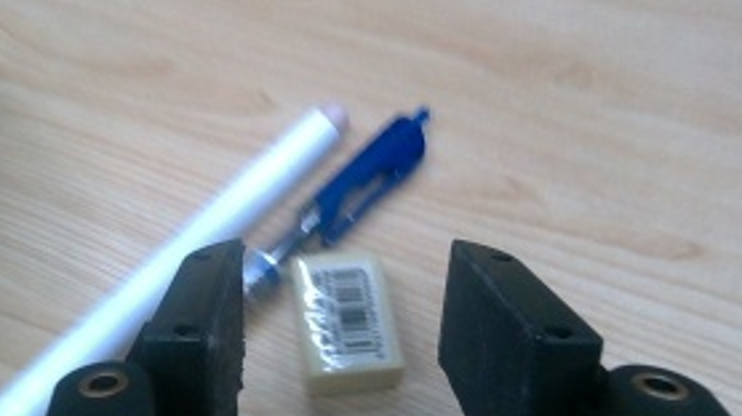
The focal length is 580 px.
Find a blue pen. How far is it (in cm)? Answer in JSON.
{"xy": [350, 196], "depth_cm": 16.2}
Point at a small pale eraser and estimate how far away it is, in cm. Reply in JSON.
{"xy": [345, 321], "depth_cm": 13.5}
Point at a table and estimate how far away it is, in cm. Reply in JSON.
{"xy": [657, 105], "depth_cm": 19.2}
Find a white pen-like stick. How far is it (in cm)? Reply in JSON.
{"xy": [134, 300], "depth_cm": 14.2}
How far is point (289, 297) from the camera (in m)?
0.154
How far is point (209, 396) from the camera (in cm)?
7.4
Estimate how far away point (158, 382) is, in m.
0.073
